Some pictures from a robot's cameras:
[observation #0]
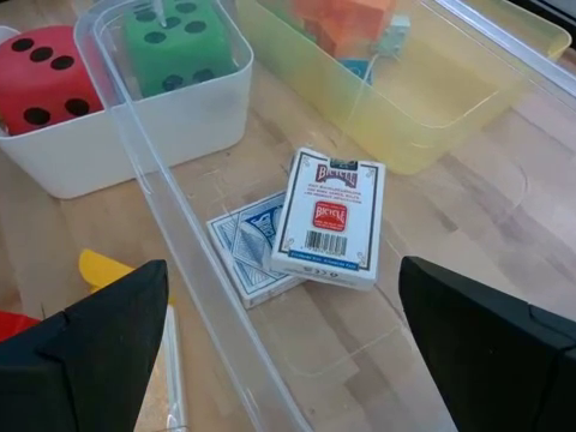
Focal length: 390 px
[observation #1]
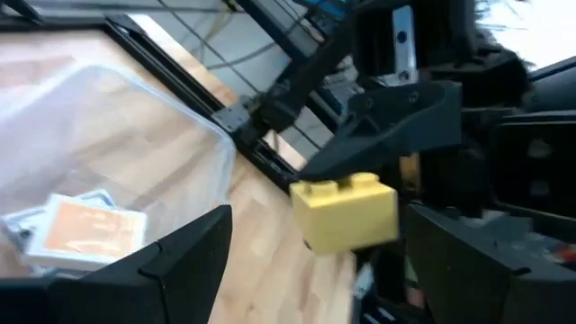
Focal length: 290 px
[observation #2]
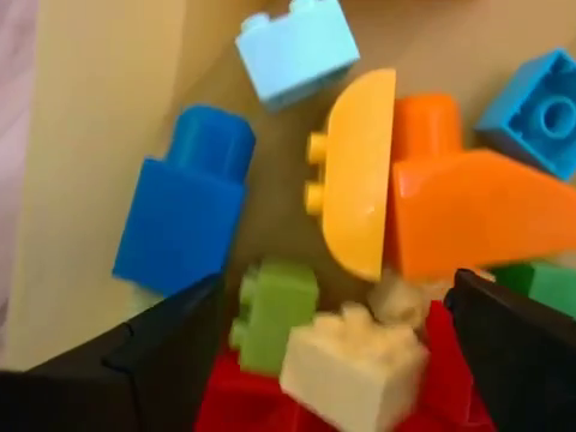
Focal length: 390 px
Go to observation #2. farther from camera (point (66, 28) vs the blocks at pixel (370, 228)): point (66, 28)
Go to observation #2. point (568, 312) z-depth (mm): 125
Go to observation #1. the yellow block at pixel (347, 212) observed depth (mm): 105
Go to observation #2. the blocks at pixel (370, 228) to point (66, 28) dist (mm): 130
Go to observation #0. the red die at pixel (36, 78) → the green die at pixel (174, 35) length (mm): 105
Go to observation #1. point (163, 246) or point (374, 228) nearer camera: point (163, 246)
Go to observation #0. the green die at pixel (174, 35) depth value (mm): 293
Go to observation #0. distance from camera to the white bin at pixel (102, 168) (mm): 292
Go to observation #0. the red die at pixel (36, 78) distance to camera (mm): 261
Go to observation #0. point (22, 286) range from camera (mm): 263
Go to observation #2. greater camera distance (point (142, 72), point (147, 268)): point (142, 72)
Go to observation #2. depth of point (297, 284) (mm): 124
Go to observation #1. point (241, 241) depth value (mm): 489
